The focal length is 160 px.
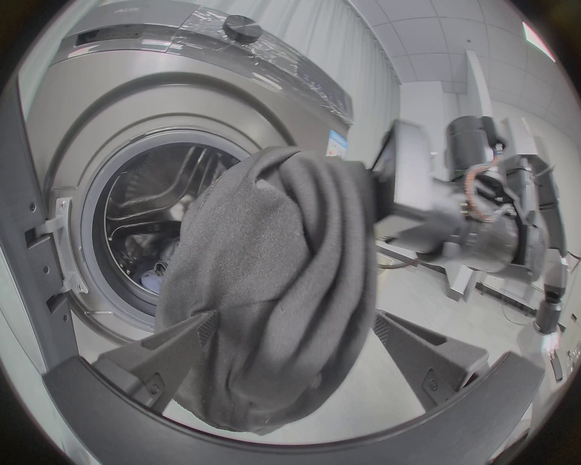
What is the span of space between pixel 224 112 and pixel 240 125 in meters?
0.029

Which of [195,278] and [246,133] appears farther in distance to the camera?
[246,133]

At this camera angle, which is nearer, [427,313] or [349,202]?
[349,202]

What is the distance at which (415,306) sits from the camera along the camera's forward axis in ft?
3.039

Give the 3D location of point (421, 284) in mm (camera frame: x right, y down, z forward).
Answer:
(1377, 561, 1317)

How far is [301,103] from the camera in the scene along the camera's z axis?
226 millimetres

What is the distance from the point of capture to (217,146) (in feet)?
0.592

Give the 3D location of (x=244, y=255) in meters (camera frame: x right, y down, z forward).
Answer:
(-0.023, 0.012, 0.077)

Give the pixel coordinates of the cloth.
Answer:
(278, 273)

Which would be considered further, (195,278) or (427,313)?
(427,313)

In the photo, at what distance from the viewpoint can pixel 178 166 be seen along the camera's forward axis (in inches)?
14.54

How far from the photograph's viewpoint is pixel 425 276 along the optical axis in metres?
1.574

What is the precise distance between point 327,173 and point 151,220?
0.506m

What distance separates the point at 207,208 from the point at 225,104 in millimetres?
187

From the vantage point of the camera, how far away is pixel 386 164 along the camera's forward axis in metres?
0.065

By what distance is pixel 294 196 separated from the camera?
8.0cm

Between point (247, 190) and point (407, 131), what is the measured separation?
3.26 inches

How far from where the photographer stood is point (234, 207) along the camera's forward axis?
0.250 ft
